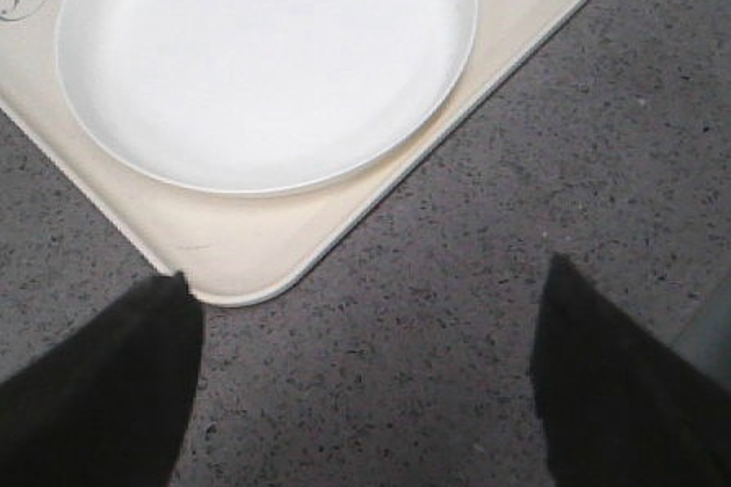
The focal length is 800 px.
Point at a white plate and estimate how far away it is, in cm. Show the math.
Pixel: (265, 30)
Edge pixels: (58, 28), (475, 28)
Size in the image = 475 - 58 = 417 px
Physical size: about 18.2 cm
Depth = focal length * physical size / size in the image = 800 * 18.2 / 417 = 34.9 cm
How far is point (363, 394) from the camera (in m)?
0.282
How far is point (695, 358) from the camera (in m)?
0.279
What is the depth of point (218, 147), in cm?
33.4
